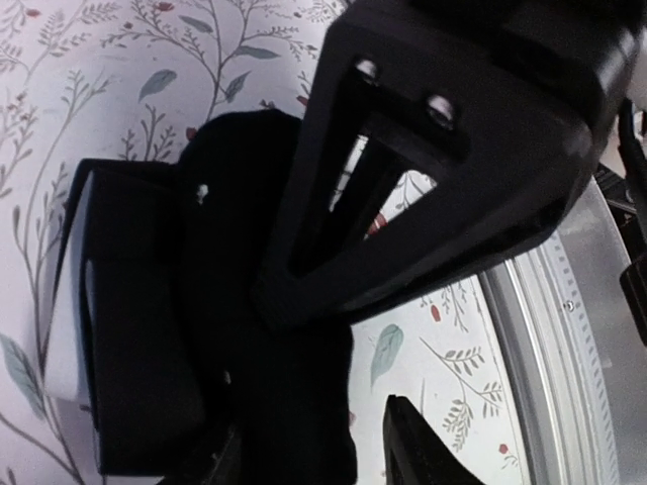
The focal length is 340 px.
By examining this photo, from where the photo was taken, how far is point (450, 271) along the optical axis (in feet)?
0.257

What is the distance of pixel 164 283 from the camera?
0.079 m

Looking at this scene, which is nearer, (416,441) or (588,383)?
(416,441)

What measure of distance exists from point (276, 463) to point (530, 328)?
0.193 meters

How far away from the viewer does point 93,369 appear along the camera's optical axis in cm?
6.2

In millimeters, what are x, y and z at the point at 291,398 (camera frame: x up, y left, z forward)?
(-39, 7, 77)

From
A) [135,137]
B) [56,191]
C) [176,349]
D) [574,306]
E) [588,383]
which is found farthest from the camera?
[574,306]

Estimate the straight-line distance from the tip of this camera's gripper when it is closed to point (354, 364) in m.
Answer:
0.034

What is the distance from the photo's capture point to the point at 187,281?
0.265ft

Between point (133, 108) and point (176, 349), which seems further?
point (133, 108)

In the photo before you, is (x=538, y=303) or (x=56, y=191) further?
(x=538, y=303)

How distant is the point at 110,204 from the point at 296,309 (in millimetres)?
55

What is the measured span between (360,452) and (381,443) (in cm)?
1.0

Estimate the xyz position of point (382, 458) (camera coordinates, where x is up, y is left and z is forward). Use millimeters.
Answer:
(-84, -24, 112)

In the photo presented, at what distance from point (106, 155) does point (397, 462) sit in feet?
0.462

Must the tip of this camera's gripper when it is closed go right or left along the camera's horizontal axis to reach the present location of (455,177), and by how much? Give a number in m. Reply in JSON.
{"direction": "right", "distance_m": 0.024}

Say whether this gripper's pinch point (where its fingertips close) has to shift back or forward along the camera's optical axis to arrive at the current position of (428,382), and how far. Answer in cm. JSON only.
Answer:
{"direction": "forward", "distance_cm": 4.4}

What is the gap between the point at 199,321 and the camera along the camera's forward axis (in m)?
0.078

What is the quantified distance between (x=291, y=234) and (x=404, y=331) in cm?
8.5

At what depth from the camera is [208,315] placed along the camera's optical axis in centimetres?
7.8

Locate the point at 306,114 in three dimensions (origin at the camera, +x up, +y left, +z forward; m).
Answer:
(0.029, 0.003, 0.079)

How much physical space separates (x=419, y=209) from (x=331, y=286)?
26 mm

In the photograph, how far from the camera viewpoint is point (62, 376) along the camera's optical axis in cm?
6.3

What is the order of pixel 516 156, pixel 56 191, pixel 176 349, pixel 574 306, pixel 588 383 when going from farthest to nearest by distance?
pixel 574 306, pixel 588 383, pixel 56 191, pixel 176 349, pixel 516 156

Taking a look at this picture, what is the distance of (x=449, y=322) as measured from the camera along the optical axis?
15.8 centimetres

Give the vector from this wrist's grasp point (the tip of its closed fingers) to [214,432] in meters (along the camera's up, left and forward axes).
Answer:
(0.005, 0.025, -0.023)

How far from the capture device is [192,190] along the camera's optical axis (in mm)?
85
